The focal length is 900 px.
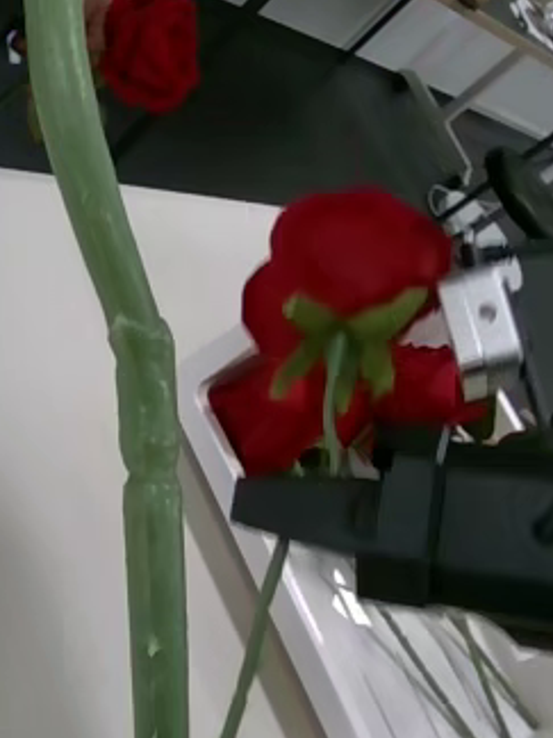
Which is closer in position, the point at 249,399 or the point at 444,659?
the point at 249,399

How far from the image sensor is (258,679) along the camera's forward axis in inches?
21.75

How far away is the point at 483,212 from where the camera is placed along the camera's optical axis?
3397 mm

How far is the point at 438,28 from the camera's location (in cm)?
374.7

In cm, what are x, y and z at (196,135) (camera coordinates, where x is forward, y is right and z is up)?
(246.0, -22.1, 63.6)

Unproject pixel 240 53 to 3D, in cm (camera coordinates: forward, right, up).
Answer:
(293.9, -12.3, 101.8)

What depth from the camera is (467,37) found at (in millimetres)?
3889

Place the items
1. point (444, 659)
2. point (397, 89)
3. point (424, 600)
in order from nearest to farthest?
point (424, 600) → point (444, 659) → point (397, 89)

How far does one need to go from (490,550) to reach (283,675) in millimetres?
336

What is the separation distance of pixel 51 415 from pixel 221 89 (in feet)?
7.655

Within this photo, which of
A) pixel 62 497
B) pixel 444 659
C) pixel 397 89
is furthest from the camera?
pixel 397 89

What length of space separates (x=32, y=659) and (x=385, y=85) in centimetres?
365.7

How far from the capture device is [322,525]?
0.295m

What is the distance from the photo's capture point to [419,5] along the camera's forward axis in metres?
3.575

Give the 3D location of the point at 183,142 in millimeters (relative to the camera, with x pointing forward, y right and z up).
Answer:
(2388, -251, 600)

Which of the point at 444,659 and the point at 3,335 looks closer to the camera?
the point at 3,335

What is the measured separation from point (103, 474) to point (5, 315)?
120 millimetres

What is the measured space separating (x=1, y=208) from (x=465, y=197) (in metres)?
2.718

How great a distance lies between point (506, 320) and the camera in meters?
0.338

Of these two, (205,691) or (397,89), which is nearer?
(205,691)

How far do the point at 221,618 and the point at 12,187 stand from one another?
33.3 cm

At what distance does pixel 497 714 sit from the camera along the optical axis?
69.7 cm

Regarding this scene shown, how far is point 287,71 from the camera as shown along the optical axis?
10.298ft
